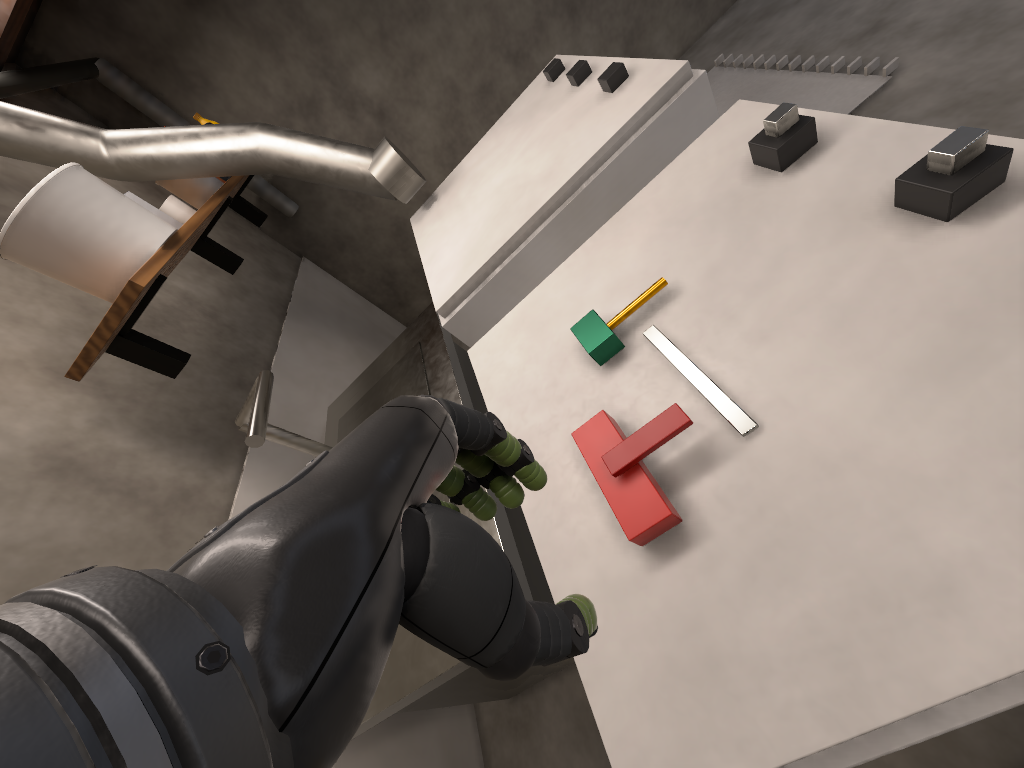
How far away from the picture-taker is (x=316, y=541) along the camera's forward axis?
0.071 meters

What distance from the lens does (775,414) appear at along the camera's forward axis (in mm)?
515

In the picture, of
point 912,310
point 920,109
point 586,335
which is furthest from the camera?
point 920,109

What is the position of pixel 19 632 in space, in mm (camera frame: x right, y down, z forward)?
(-59, 30, 46)

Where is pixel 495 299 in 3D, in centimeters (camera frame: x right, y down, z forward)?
(-5.1, -26.2, 118.3)

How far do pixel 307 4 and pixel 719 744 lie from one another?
344.9 centimetres

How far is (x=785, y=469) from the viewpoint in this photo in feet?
1.575

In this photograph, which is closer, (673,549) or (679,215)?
(673,549)

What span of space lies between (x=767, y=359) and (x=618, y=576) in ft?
1.248

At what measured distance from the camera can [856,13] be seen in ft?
6.660

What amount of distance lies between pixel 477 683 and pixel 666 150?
169.3cm

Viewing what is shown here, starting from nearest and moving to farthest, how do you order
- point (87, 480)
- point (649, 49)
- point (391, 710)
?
point (391, 710)
point (87, 480)
point (649, 49)

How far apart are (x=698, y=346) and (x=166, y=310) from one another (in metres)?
2.225

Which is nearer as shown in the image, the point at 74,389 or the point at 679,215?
the point at 679,215

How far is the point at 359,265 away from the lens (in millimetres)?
3228

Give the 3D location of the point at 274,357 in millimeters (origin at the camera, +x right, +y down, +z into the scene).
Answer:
(-1287, -144, 2068)

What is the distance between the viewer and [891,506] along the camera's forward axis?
40.6 cm

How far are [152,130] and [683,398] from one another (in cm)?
209.6

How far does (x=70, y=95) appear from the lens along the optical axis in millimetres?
2176

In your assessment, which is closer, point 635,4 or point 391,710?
point 391,710

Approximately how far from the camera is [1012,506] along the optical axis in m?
0.357

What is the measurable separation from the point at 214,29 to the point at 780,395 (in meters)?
3.330

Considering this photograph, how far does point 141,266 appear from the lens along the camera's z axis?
1.163 meters
